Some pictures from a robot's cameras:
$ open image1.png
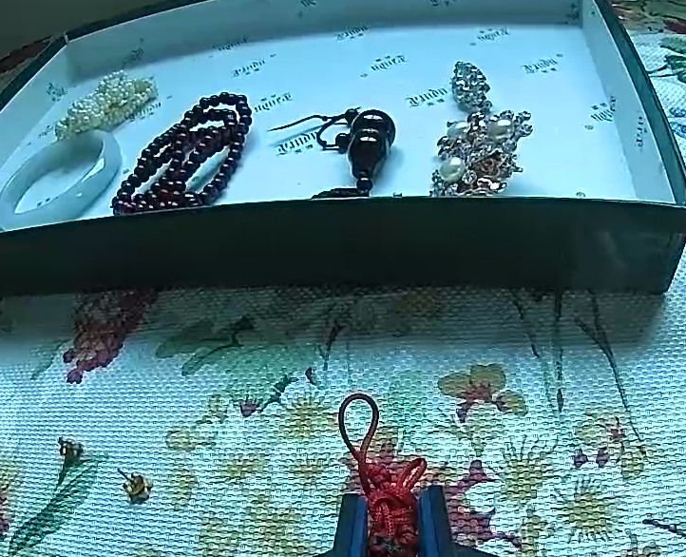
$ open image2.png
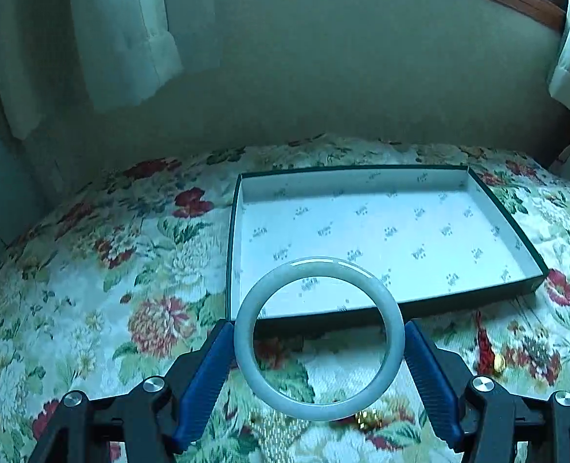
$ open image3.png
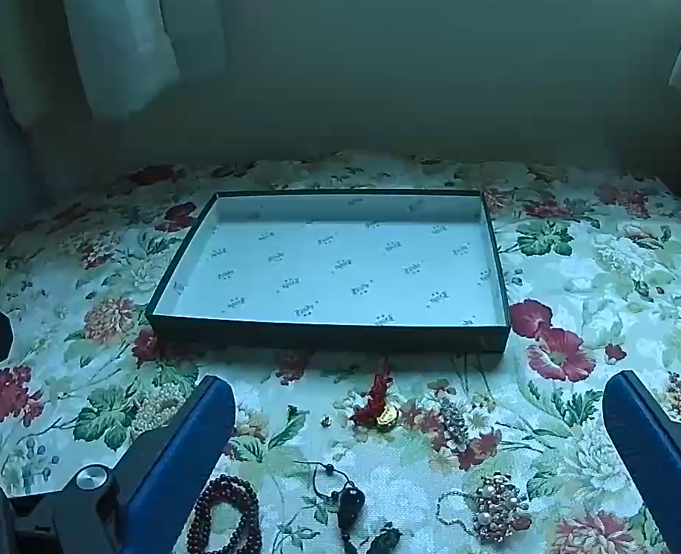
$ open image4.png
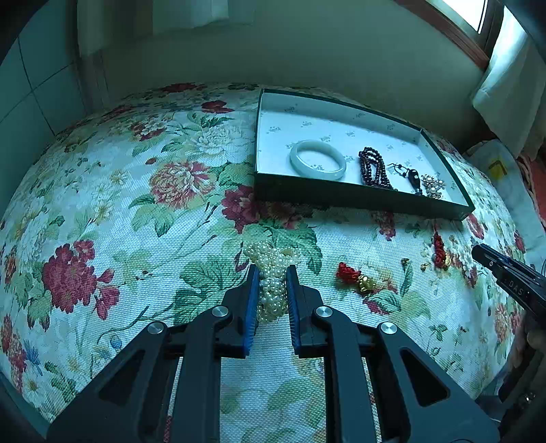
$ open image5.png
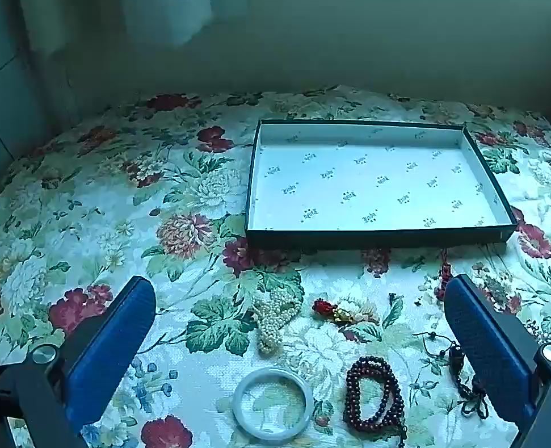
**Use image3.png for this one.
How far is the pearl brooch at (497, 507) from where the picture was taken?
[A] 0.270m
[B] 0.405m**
A

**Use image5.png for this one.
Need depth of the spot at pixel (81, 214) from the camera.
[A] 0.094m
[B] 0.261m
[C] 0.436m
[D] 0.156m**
C

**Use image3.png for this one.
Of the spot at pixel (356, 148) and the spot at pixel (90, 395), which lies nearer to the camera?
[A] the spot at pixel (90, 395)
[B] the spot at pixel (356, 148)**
A

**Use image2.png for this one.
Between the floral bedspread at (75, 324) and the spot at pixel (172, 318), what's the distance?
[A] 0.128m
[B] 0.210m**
A

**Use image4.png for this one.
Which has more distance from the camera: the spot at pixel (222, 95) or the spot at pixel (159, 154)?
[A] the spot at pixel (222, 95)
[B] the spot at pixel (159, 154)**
A

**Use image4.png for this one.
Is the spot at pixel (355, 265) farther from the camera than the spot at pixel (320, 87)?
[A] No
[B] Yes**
A

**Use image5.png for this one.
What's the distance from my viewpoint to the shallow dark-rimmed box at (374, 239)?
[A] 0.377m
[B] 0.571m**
A

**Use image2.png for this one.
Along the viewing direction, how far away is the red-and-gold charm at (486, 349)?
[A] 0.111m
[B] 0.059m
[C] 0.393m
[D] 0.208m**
D

